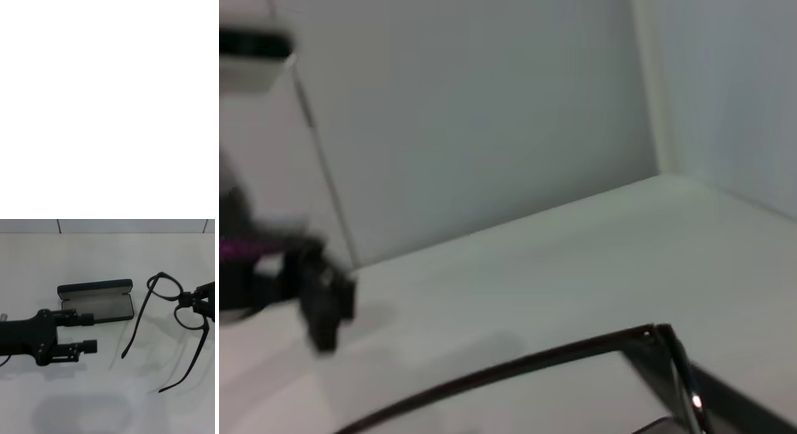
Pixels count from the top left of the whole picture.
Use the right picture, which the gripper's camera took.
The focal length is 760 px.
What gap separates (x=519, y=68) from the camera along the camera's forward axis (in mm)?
831

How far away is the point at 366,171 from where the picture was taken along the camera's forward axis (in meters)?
0.807

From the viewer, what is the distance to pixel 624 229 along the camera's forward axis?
0.786 metres

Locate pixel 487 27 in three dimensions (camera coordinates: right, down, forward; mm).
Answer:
(-22, -201, 804)

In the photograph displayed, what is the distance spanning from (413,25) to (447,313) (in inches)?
11.69

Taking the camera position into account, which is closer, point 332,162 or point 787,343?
point 787,343

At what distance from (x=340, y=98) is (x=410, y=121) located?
0.245 ft

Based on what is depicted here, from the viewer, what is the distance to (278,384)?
25.02 inches

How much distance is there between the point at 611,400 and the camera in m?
0.521

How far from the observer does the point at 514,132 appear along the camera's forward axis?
85.2cm

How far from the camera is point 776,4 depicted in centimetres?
63.6

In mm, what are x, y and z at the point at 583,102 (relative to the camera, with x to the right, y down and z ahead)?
(88, -133, 872)

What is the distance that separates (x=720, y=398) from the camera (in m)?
0.491

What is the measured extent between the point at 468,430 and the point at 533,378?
6.7 cm

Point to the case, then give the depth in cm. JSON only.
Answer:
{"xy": [765, 433], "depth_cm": 45.2}

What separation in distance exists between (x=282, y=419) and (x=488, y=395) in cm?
15.6

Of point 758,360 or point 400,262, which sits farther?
point 400,262
